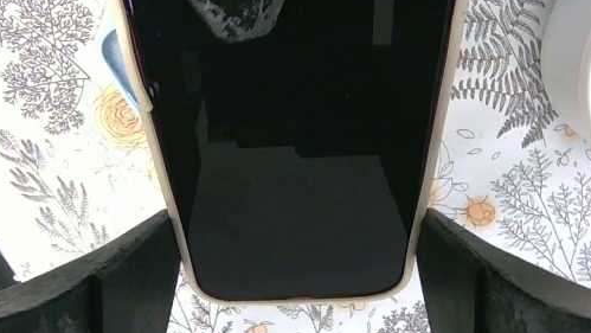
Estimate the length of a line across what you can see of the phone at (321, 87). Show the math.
True span ≈ 7.5 cm
Opposite edges: (132, 87), (449, 87)
Apparent span = 449 - 132 = 317 px
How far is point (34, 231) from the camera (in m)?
0.274
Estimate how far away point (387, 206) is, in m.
0.131
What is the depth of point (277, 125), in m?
0.115
